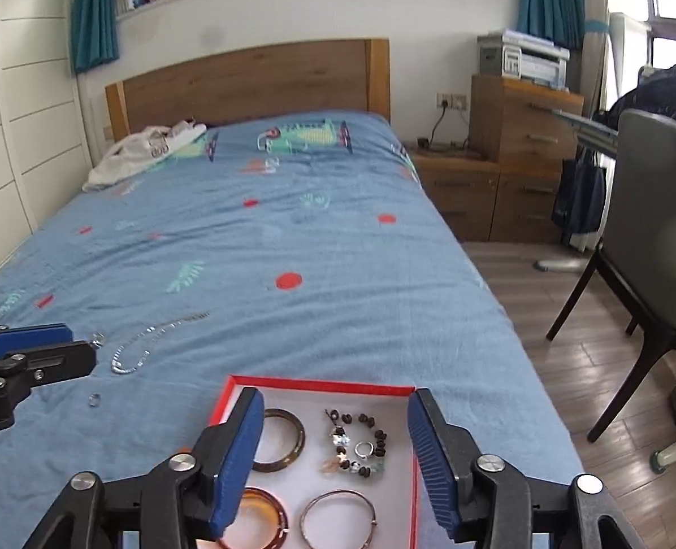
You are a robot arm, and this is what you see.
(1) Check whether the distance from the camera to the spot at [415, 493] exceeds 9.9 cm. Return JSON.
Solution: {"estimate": true}
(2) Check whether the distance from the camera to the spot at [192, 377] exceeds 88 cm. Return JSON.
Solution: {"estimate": false}
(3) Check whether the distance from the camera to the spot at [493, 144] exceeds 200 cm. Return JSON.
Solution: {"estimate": false}
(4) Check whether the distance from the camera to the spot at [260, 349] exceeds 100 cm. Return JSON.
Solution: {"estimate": false}
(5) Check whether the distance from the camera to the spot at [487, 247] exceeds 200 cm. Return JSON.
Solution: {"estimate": false}
